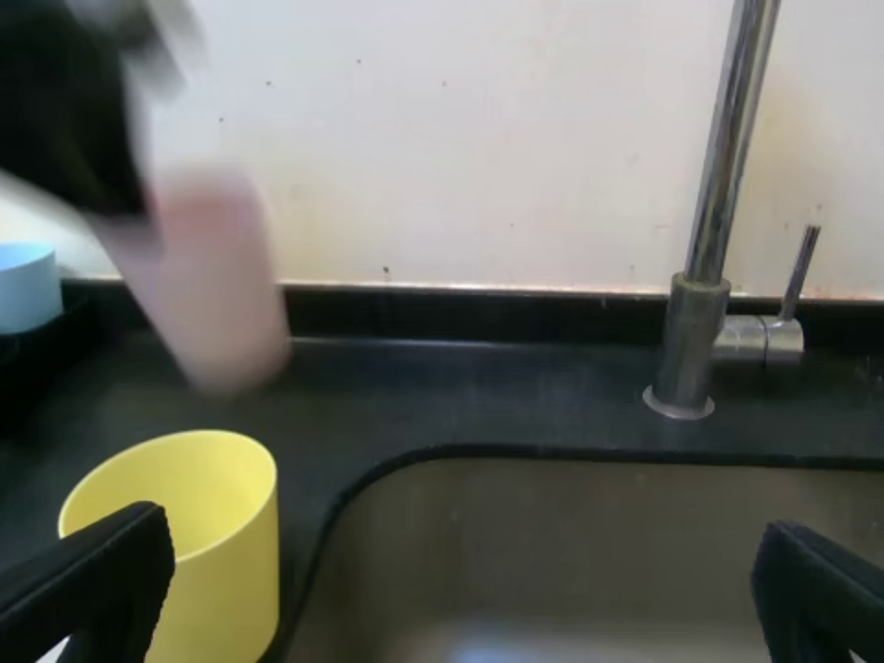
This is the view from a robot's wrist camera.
1. If one person said the faucet at (706, 334) is left of the yellow cup at (199, 470) and another said the yellow cup at (199, 470) is left of the faucet at (706, 334), which claim would be wrong, the first claim or the second claim?
the first claim
2. If you listed the objects in the order a Hebrew reader scans a line, which comes last, the yellow cup at (199, 470) or the faucet at (706, 334)?
the yellow cup
3. Sweeping a ruler's edge bottom-to-top across the picture, which object does it meet first, the faucet at (706, 334) or the yellow cup at (199, 470)?
the yellow cup
